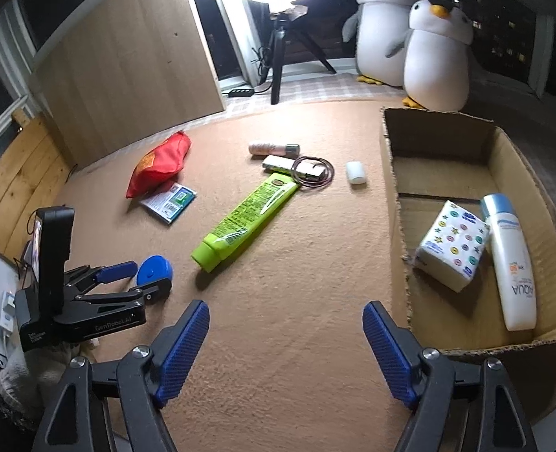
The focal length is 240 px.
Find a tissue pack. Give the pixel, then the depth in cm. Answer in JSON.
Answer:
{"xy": [451, 243], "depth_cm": 16.3}

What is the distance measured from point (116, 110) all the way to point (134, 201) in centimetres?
31.5

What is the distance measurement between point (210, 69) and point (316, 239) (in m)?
0.413

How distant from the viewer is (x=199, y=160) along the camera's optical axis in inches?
14.80

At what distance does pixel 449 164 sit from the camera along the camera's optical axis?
244 mm

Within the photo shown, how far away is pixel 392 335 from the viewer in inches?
3.13

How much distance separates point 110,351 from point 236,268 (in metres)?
0.199

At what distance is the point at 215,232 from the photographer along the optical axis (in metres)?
0.250

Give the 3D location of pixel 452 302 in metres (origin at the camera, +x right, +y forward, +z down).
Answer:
(0.150, 0.161, 0.064)

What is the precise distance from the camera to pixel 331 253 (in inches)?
8.93

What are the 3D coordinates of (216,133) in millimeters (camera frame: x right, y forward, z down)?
(-114, 416, -172)

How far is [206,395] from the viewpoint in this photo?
173 mm

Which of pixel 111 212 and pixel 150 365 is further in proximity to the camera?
pixel 111 212

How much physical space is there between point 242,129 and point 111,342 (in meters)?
0.385

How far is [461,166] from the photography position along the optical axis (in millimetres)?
238

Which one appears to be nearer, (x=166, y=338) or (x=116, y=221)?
(x=166, y=338)

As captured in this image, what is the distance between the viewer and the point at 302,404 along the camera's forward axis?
155 mm

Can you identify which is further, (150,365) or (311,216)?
(311,216)
